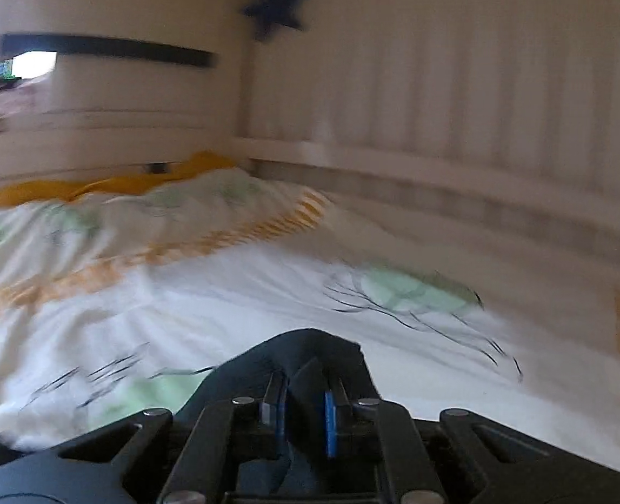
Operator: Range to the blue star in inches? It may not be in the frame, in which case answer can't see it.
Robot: 46.4
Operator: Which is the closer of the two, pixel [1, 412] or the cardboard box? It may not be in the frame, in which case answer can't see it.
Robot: can't see it
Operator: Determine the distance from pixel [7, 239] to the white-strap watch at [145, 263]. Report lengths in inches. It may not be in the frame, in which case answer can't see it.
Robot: can't see it
